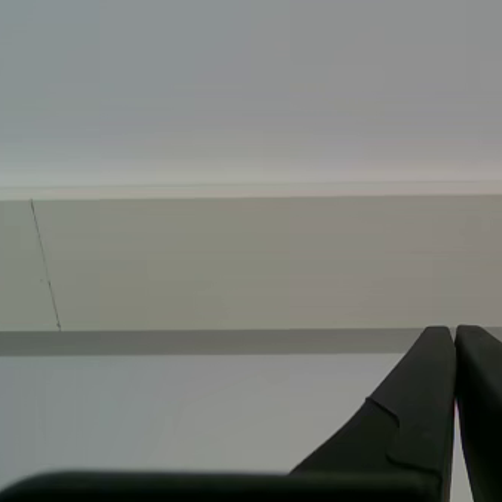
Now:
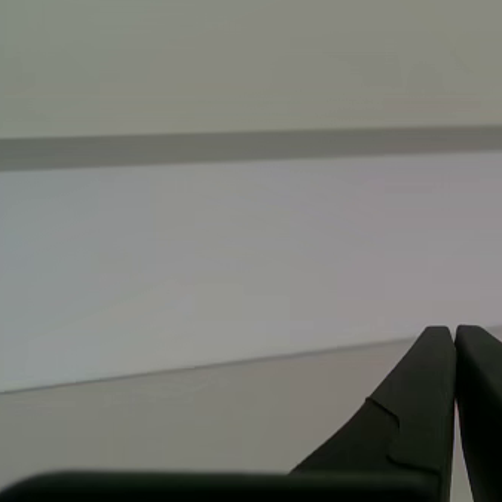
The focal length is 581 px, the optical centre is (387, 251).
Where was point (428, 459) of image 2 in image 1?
on the gripper
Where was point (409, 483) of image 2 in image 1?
on the gripper
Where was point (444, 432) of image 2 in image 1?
on the gripper
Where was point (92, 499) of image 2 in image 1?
on the gripper
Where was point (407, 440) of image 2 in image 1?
on the gripper
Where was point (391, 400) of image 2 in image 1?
on the gripper
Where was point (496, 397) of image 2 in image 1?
on the gripper
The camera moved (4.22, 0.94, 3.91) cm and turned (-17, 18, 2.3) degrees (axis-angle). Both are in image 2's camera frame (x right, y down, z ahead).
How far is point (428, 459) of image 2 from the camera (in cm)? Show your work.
Same point in image 1: it moves with the camera, so can't triangulate
Depth ≈ 5.8 cm
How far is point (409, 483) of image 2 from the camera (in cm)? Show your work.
Same point in image 1: it moves with the camera, so can't triangulate
Depth ≈ 3.4 cm
